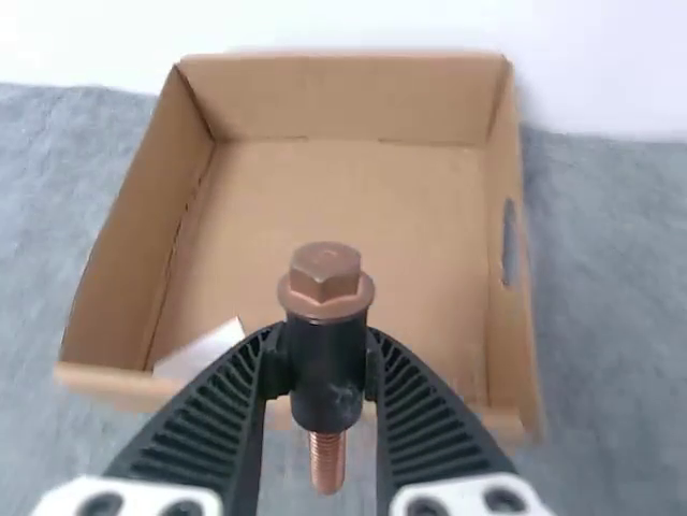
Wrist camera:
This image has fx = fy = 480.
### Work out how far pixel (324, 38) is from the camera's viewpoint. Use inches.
12.1 inches

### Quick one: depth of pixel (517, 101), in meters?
0.319 meters

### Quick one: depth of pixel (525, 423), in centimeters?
17.6 centimeters

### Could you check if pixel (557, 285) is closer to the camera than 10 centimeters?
no

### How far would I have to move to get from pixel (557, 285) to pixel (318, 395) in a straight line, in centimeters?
19.8 centimeters

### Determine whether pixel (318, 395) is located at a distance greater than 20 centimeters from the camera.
no

